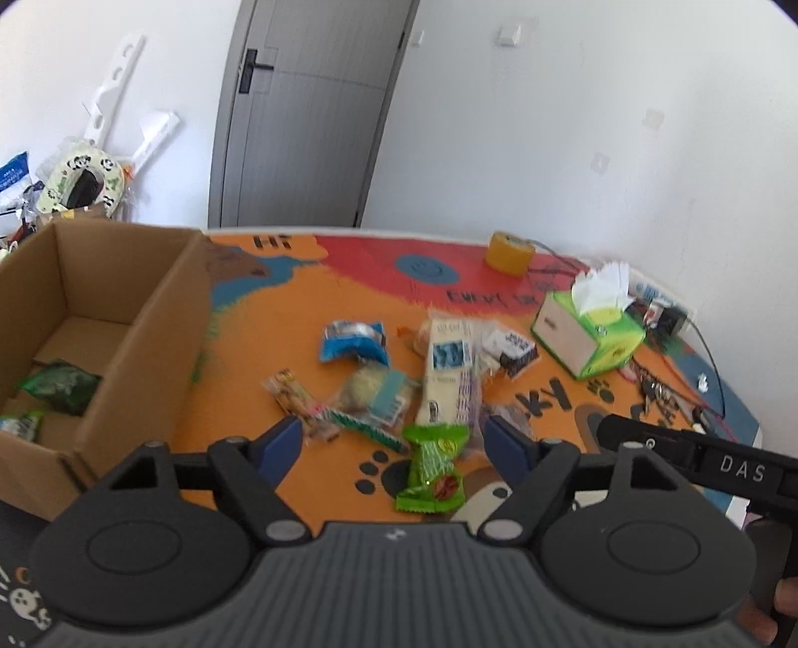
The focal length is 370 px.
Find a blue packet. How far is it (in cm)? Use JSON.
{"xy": [355, 342], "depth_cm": 30.7}
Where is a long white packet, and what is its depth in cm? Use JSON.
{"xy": [449, 372], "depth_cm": 28.3}
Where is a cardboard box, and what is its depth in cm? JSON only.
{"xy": [125, 319], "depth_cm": 26.2}
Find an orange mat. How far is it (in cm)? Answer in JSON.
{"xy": [280, 319], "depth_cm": 34.7}
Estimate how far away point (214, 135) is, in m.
1.437
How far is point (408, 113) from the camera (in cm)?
155.1
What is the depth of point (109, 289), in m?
0.244
